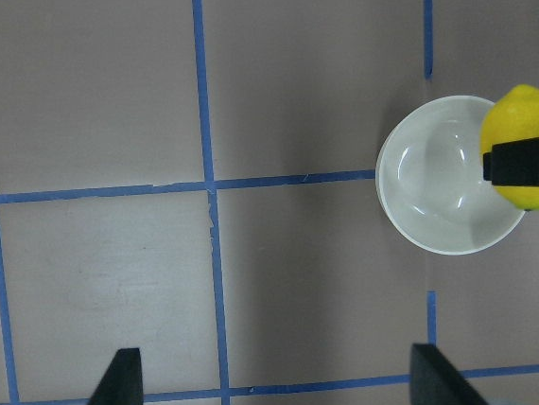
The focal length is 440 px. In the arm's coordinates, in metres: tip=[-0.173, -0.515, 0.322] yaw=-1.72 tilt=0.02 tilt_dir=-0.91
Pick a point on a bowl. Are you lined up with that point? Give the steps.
Bowl: pixel (429, 201)
Spot straight below the gripper: (246, 222)
Gap right in the image ≈ 0.203 m
Gap up in the image ≈ 0.021 m
Image right, in the arm's axes = (cos(yaw), sin(yaw)) = (cos(-1.72), sin(-1.72)) = (-0.149, -0.989)
Image up, in the arm's axes = (-sin(yaw), cos(yaw)) = (0.989, -0.149)
Move = gap right × image right + gap up × image up = 0.203 × (-0.149, -0.989) + 0.021 × (0.989, -0.149) = (-0.009, -0.204) m
Target = tip + move = (-0.173, -0.515) + (-0.009, -0.204) = (-0.182, -0.719) m
Distance to move = √((-0.009)² + (-0.204)²) = 0.204 m
Lined up (within 0.02 m)? 0.204 ≥ 0.02, so no
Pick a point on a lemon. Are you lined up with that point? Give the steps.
Lemon: pixel (514, 121)
Spot straight below the gripper: (246, 222)
Gap right in the image ≈ 0.188 m
Gap up in the image ≈ 0.095 m
Image right, in the arm's axes = (cos(yaw), sin(yaw)) = (cos(-1.72), sin(-1.72)) = (-0.149, -0.989)
Image up, in the arm's axes = (-sin(yaw), cos(yaw)) = (0.989, -0.149)
Move = gap right × image right + gap up × image up = 0.188 × (-0.149, -0.989) + 0.095 × (0.989, -0.149) = (0.066, -0.200) m
Target = tip + move = (-0.173, -0.515) + (0.066, -0.200) = (-0.107, -0.715) m
Distance to move = √(0.066² + (-0.200)²) = 0.211 m
Lined up (within 0.02 m)? 0.211 ≥ 0.02, so no
